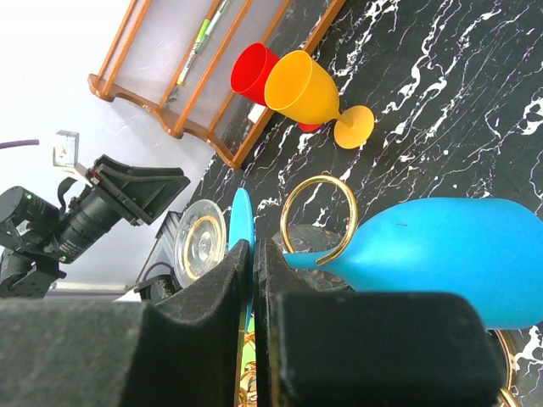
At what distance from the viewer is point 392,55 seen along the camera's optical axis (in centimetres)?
52.8

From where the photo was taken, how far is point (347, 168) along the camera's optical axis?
0.544 meters

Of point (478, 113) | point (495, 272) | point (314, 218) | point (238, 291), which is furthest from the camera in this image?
point (314, 218)

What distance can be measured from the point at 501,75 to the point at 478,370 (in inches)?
19.51

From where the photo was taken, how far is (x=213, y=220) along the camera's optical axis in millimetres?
243

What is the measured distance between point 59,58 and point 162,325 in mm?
749

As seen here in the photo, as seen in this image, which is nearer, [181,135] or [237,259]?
[237,259]

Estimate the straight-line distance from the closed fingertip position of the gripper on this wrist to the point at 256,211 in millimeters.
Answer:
531

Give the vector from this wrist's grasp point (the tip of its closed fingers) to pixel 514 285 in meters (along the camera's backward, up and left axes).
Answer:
(-0.019, -0.023, -0.132)

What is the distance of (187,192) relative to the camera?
2.992 feet

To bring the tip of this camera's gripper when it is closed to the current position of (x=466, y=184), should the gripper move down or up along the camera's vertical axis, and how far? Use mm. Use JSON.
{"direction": "up", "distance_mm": 45}

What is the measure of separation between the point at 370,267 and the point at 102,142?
2.385 ft

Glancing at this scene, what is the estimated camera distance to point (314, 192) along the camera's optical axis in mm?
583

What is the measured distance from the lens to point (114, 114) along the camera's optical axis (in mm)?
715

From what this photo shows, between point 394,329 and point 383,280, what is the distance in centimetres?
15.1

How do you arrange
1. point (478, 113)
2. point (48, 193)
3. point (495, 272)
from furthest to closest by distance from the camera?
point (48, 193)
point (478, 113)
point (495, 272)

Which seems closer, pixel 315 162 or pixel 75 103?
pixel 315 162

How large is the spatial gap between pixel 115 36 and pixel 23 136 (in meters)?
0.270

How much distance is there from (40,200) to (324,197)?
0.409 m

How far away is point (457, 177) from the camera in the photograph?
421mm

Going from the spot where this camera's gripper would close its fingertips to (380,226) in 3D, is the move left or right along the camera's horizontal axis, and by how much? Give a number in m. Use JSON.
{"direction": "right", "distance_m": 0.067}

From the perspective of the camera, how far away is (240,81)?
54.1 cm

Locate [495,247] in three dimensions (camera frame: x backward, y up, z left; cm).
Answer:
(-17.0, -2.1, -11.5)

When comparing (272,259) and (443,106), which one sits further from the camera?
(443,106)

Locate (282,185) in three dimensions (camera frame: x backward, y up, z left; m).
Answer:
(-0.642, 0.041, -0.021)

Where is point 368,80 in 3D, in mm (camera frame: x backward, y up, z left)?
(-550, 208, -160)

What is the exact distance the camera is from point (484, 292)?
6.63 inches
